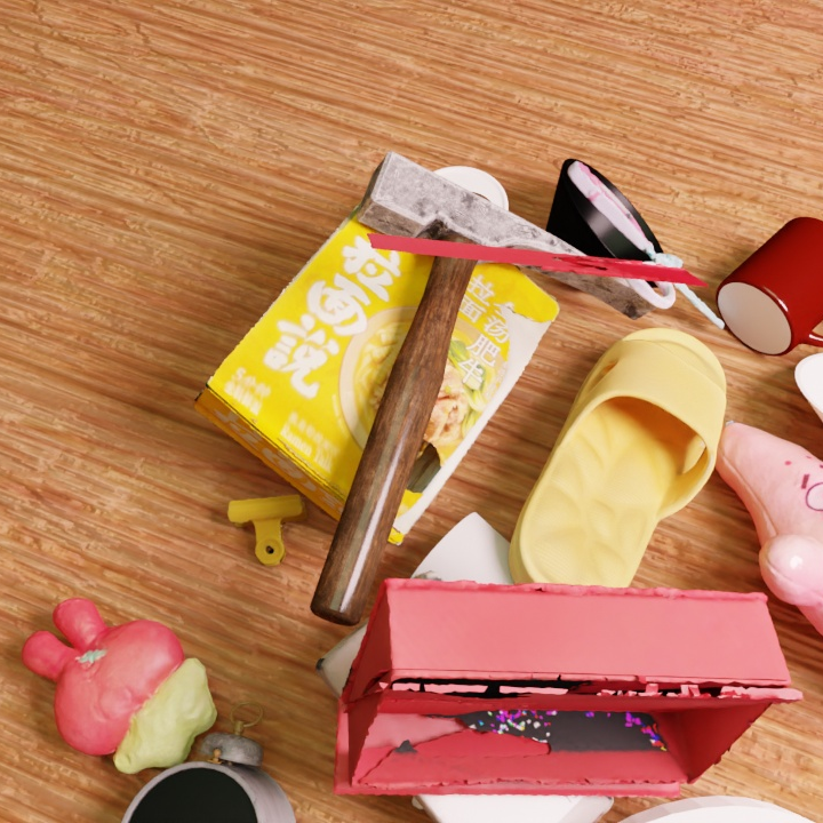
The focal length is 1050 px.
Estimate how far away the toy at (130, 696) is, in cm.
67.6
